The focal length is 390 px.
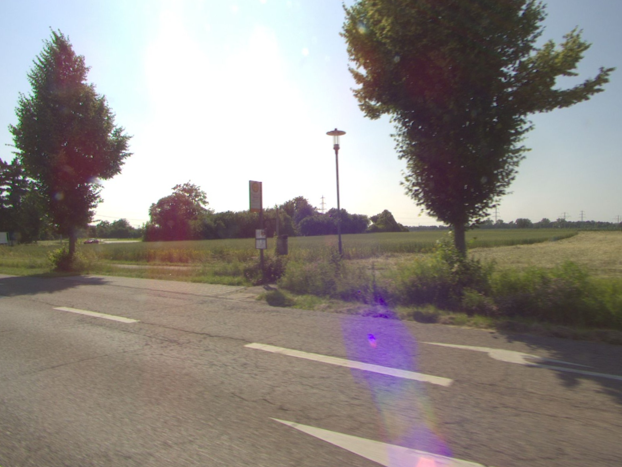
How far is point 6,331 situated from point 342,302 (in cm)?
657

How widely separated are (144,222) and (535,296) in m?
68.5

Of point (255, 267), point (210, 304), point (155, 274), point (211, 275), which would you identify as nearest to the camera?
point (210, 304)

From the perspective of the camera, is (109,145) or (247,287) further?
(109,145)

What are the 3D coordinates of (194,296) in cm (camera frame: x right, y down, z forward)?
(-334, 174, 1154)

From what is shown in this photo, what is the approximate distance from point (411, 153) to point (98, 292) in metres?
9.79

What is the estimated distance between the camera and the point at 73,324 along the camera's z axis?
7.46m

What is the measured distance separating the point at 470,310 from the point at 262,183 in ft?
25.9

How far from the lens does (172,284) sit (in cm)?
1388

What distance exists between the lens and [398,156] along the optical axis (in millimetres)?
10133

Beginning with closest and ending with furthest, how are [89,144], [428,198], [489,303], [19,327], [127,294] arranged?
[19,327], [489,303], [428,198], [127,294], [89,144]

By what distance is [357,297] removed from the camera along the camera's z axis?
10635 millimetres

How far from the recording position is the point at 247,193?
12.9 metres

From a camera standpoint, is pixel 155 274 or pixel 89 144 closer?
pixel 155 274

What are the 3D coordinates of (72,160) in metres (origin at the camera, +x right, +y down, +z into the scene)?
(-12.01, -3.52, 20.72)

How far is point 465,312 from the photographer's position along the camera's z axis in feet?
28.0

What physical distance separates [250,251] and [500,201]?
1503 cm

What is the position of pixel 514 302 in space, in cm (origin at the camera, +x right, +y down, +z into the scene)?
(437, 141, 808)

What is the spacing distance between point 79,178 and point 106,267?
4858 mm

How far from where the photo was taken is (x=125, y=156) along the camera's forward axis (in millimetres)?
21258

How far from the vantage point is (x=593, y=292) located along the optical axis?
7952mm

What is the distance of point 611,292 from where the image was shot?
24.8ft

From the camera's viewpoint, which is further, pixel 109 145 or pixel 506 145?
pixel 109 145
